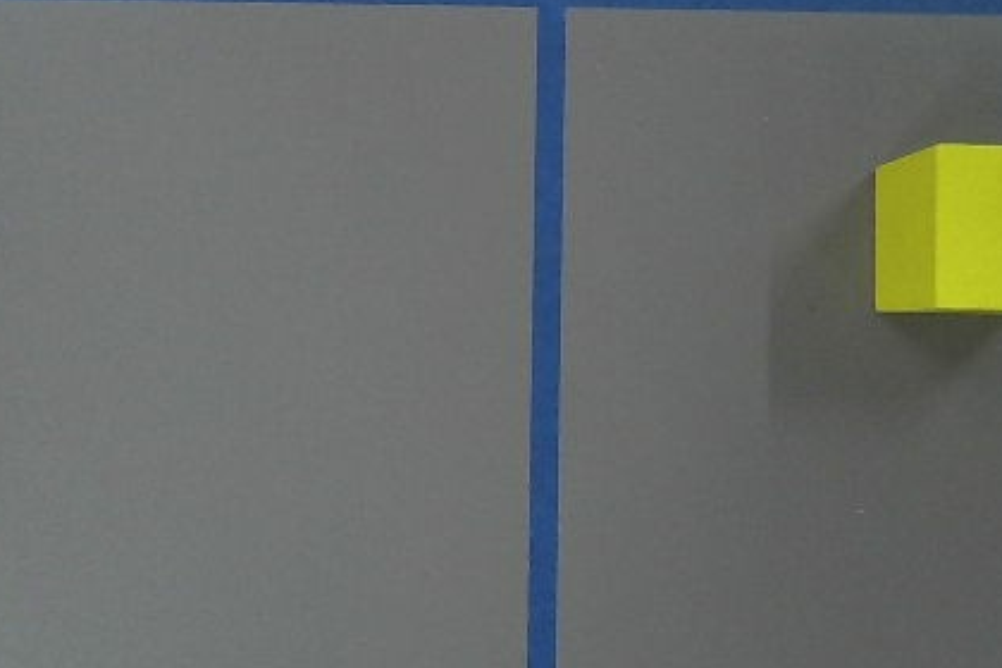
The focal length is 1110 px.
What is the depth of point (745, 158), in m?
0.385
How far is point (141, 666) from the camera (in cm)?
38.1
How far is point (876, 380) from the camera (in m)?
0.383
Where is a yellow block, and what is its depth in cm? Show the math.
Pixel: (984, 227)
Opposite edges: (986, 146), (986, 311)
Apparent size = 311 - 146 = 165 px
Actual size ≈ 5.0 cm
Depth = focal length · actual size / apparent size = 1110 · 5.0 / 165 = 33.6 cm
